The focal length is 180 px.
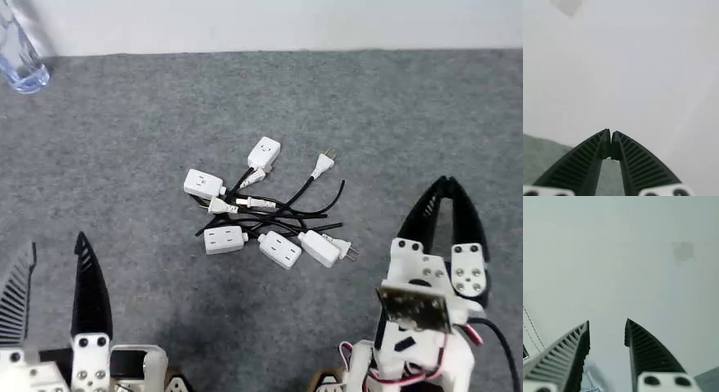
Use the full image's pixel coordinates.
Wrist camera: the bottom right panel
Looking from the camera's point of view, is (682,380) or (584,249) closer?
(682,380)

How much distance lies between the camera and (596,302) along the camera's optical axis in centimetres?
58.6

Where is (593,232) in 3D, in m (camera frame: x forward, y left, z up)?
(0.566, 0.084, 0.191)

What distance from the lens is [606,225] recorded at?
56.1cm

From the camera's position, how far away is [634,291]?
0.57 meters

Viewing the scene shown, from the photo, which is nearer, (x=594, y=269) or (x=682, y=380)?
(x=682, y=380)

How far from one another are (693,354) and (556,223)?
585mm

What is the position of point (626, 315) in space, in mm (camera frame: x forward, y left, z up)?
(581, -16, -67)

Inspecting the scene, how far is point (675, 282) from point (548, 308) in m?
0.41

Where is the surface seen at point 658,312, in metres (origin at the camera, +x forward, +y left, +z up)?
(0.572, -0.114, -0.057)

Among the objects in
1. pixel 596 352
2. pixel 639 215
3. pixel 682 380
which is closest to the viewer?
pixel 682 380

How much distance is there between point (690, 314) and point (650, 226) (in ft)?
0.94

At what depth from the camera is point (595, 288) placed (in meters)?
0.58

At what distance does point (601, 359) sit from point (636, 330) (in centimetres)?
52.7

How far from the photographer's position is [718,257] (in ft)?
1.78

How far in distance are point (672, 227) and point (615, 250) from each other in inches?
6.97

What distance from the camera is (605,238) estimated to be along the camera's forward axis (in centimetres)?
56.5

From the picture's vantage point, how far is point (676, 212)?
54.2cm

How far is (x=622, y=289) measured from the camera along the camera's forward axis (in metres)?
0.57

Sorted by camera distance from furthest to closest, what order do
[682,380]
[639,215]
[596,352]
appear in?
[596,352] > [639,215] > [682,380]

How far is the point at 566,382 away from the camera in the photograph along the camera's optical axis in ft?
0.25

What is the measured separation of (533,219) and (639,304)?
434 mm

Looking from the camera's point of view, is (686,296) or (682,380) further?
(686,296)
